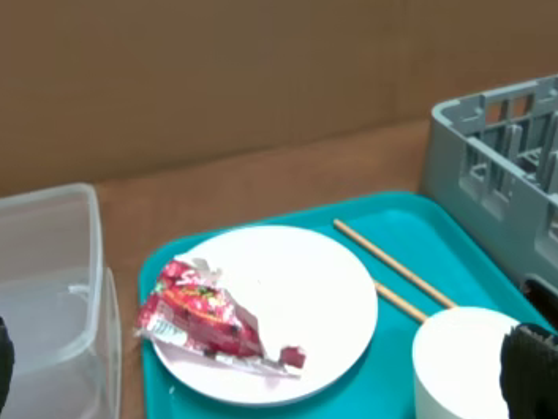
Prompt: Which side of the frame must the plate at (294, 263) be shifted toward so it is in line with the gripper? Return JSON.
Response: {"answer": "left"}

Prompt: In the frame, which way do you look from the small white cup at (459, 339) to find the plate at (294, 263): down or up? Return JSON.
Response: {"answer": "up"}

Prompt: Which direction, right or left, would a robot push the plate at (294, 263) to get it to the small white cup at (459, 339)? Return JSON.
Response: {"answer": "right"}

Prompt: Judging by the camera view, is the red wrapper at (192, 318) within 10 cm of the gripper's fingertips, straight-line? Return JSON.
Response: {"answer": false}

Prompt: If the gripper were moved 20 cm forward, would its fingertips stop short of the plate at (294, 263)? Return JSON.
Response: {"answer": true}

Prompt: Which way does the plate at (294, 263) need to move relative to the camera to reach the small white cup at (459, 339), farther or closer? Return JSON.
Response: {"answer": "closer"}

